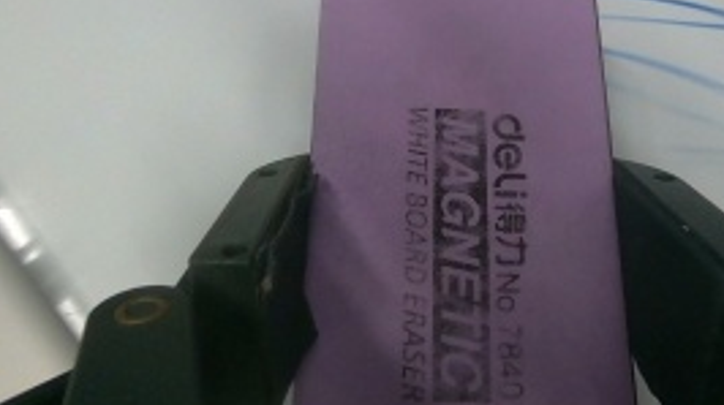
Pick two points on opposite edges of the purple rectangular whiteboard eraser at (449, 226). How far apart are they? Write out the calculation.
Actual size ≈ 4.4 cm
Endpoints: (311, 226), (613, 226)
Size in pixels = 613 - 311 = 302 px
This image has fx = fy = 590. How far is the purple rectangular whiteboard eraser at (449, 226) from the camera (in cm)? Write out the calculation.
Depth = focal length · actual size / size in pixels = 590 · 4.4 / 302 = 8.6 cm
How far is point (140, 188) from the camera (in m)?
0.13
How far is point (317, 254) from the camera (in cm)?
8.6
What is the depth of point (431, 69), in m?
0.09
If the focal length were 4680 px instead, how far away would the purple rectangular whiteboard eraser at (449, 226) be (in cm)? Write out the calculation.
Depth = focal length · actual size / size in pixels = 4680 · 4.4 / 302 = 68.2 cm
